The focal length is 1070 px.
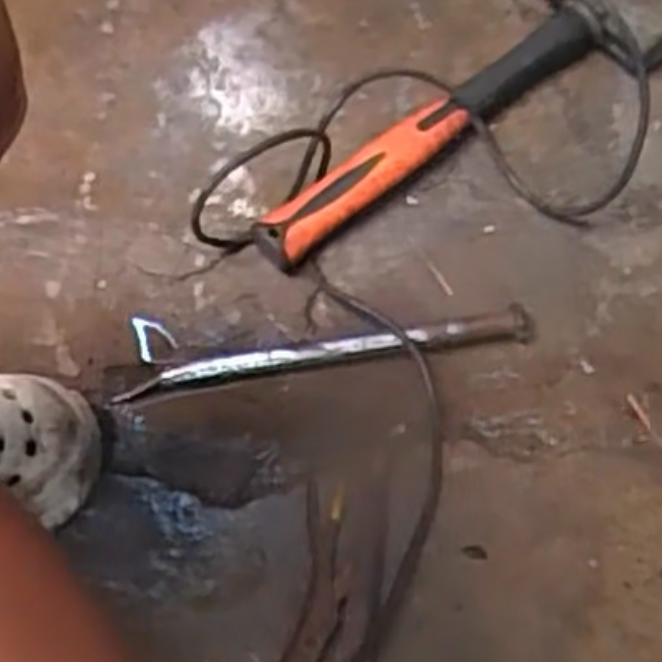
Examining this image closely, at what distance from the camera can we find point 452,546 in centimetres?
70.8

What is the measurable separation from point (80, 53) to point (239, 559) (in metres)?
0.436

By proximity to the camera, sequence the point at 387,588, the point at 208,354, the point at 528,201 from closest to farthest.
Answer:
the point at 387,588 < the point at 208,354 < the point at 528,201

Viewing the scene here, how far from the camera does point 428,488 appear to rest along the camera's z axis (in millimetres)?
735

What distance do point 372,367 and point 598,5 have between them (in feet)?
1.197

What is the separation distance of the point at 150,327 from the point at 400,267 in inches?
7.70

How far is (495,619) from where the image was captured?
0.687m

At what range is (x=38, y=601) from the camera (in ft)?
0.992

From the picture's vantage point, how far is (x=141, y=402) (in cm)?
76.1

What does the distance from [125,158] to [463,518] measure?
38.7cm

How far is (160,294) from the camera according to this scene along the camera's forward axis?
81.1 centimetres

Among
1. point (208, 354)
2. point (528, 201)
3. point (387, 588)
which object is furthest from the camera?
point (528, 201)

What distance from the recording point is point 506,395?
0.781 m

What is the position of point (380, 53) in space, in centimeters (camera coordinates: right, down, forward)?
(4.2, -23.2, 90.7)

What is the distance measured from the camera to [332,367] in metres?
0.788

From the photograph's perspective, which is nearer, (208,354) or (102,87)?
(208,354)

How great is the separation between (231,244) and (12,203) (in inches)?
6.76

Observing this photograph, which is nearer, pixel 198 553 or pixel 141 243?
pixel 198 553

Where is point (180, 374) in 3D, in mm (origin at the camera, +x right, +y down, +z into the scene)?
(-108, 31, 770)

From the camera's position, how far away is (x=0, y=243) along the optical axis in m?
0.818

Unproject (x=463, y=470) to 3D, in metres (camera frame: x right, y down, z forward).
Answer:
(0.093, 0.098, 0.745)

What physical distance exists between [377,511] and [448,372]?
125 mm

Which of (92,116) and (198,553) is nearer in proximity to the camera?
(198,553)
